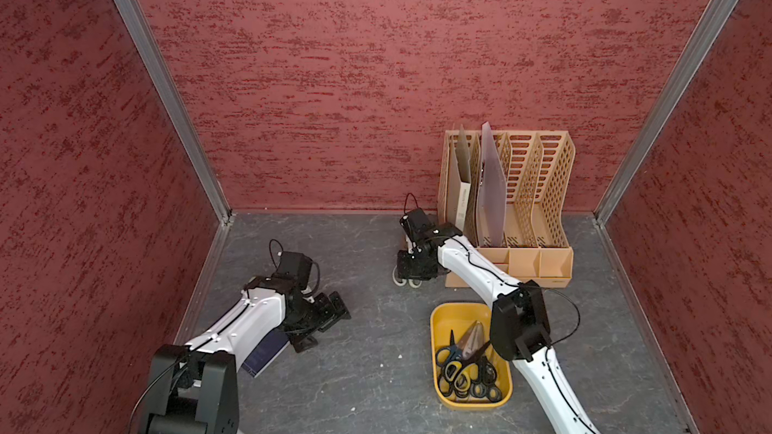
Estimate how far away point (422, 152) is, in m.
1.104
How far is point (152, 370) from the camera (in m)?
0.456
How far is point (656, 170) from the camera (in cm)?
102.9
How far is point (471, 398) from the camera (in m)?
0.866
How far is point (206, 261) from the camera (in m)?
1.174
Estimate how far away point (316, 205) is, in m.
1.259
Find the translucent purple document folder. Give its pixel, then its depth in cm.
(492, 225), 119.0 cm
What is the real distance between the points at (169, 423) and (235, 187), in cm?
87.1
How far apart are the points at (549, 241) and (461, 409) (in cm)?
57.3
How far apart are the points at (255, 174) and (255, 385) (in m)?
0.604
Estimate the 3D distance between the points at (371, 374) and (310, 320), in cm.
22.3
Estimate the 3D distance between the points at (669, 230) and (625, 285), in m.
0.213
